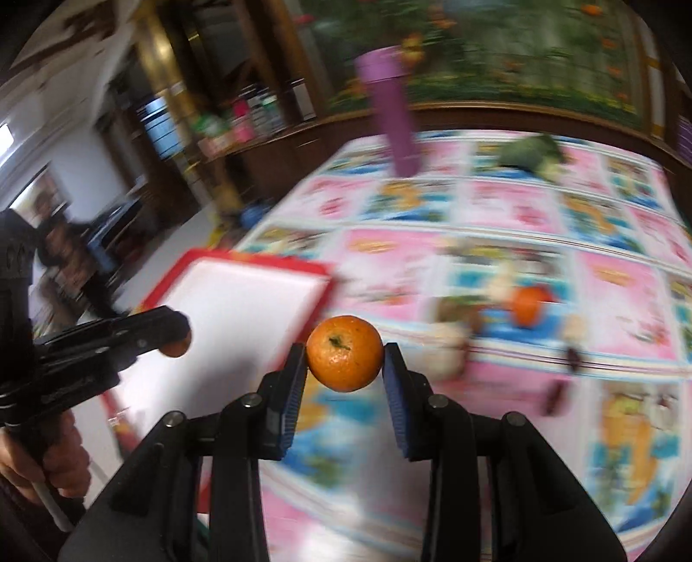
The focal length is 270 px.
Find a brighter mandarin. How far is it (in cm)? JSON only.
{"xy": [344, 352], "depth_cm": 10.6}
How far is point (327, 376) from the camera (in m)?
0.107
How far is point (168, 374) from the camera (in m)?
0.239
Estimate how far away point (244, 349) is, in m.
0.242
